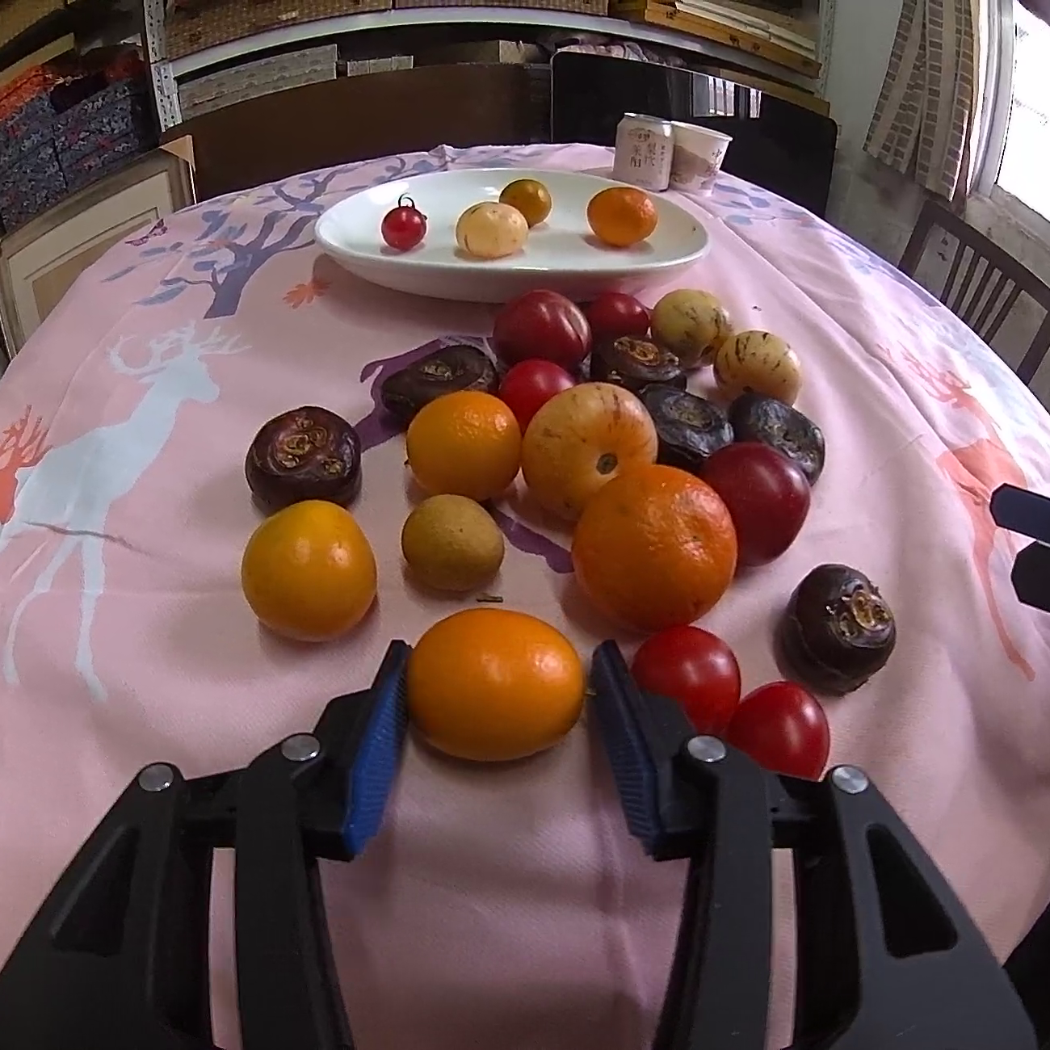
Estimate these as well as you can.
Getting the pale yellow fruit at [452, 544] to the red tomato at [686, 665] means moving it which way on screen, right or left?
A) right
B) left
A)

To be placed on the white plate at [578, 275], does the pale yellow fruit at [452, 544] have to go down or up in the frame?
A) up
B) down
A)

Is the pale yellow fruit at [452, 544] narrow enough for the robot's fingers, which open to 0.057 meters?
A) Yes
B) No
A)

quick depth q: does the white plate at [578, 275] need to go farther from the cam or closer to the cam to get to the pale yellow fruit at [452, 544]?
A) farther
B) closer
B)

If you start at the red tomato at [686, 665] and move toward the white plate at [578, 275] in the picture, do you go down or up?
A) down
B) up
B)

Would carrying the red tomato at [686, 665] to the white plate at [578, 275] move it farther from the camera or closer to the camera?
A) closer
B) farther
B)

